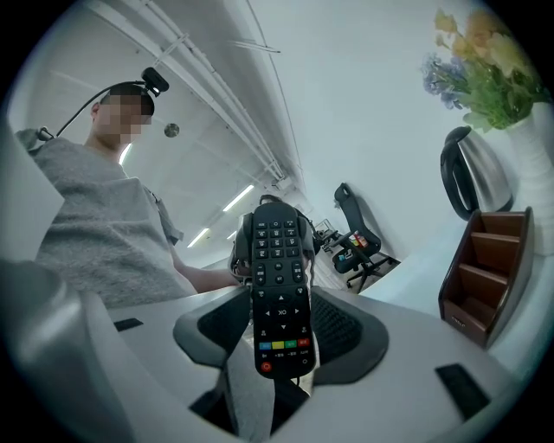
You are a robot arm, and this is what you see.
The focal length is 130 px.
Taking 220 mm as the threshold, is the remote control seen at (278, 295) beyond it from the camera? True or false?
false
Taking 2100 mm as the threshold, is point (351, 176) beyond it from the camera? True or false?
false
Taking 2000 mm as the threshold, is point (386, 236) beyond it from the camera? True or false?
false
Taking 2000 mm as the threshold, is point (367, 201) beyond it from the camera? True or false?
false
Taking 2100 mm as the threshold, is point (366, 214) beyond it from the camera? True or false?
false
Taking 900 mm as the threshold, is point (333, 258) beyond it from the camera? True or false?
true
